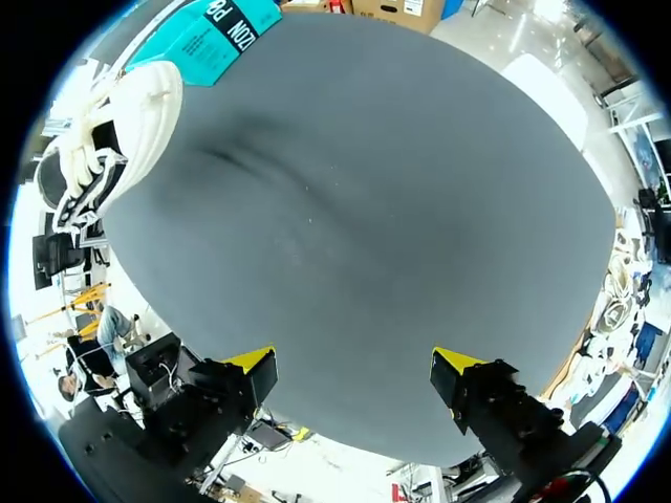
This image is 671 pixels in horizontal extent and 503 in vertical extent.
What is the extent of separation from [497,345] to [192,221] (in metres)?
0.494

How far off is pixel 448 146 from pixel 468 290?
184 mm

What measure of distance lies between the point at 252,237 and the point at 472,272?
28.4 cm

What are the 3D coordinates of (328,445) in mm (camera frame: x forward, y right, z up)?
(1273, -163, -1366)

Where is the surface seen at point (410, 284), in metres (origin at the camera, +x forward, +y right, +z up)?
(0.253, 0.071, -0.021)

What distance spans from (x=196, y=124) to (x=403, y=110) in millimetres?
344

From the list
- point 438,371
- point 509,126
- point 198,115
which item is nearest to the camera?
point 438,371

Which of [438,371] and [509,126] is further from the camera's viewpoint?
[509,126]

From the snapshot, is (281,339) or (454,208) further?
(281,339)

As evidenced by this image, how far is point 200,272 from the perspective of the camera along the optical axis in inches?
11.19

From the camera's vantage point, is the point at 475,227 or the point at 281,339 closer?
the point at 475,227

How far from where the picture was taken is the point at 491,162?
8.74 inches

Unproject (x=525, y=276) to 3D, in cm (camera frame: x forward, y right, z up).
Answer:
(23.5, 24.3, -1.3)

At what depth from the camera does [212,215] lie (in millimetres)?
270

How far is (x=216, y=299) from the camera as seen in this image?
0.938 ft

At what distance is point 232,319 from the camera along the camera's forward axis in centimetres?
28.7

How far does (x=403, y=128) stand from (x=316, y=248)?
0.613 ft

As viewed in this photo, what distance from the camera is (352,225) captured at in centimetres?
25.2

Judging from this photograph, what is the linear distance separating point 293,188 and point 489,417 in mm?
276

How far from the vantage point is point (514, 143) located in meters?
0.212

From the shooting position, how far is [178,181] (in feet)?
0.889

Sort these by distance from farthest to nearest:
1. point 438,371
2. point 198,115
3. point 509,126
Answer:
point 198,115, point 509,126, point 438,371

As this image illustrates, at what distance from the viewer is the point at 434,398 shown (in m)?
0.273
